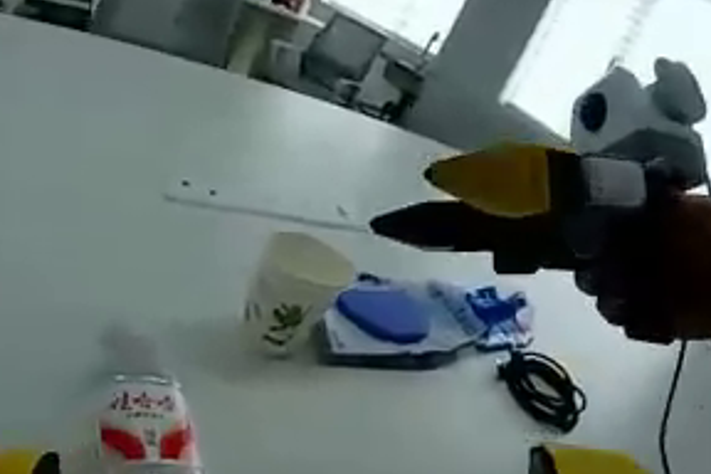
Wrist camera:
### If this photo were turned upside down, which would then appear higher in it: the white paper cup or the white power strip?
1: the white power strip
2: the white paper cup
2

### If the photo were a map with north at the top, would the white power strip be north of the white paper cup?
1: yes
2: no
1

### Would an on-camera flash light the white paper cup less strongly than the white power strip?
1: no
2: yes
1

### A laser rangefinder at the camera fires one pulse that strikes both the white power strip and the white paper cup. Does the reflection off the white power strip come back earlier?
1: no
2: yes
1

